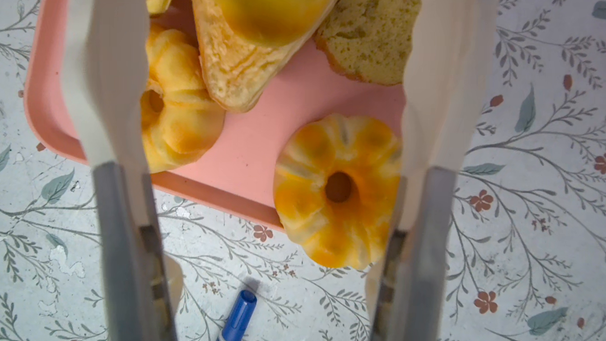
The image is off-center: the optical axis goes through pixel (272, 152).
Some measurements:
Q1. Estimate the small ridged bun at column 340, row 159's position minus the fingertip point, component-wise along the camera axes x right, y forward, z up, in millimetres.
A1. (39, 76, 46)

